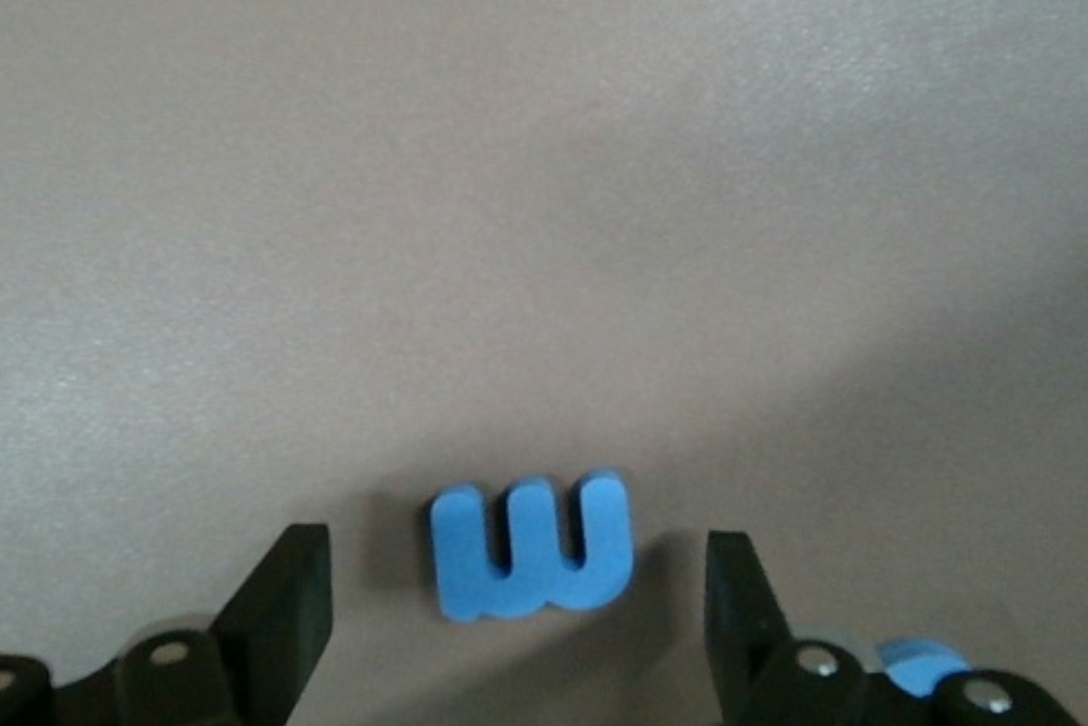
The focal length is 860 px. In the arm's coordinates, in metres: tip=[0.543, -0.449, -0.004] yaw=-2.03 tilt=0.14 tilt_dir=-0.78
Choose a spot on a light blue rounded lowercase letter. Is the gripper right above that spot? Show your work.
Light blue rounded lowercase letter: pixel (531, 551)
Spot straight below the gripper: (517, 590)
Error right in the picture ≈ 0.004 m
Error up in the picture ≈ 0.008 m
Picture right, in the arm's axes = (cos(yaw), sin(yaw)) = (cos(-2.03), sin(-2.03)) = (-0.443, -0.896)
Picture up, in the arm's axes = (-sin(yaw), cos(yaw)) = (0.896, -0.443)
Move = error right * picture right + error up * picture up = 0.004 * (-0.443, -0.896) + 0.008 * (0.896, -0.443) = (0.005, -0.007) m
New position = tip + move = (0.543, -0.449) + (0.005, -0.007) = (0.548, -0.456) m
Length of the move = sqrt(0.005^2 + (-0.007)^2) = 0.009 m
Lined up (within 0.02 m)? 0.009 < 0.02, so yes
